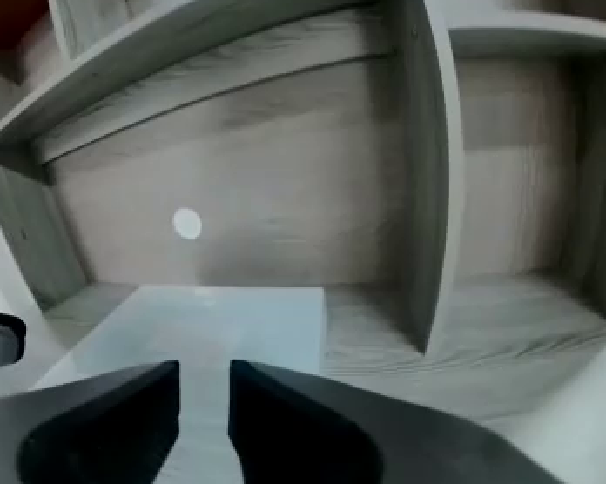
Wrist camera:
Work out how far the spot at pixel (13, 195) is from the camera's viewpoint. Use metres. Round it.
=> It's roughly 0.27 m from the lens.
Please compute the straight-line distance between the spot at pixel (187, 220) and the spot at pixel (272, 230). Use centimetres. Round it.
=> About 13 cm apart.
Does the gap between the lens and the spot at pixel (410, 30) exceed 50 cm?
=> No
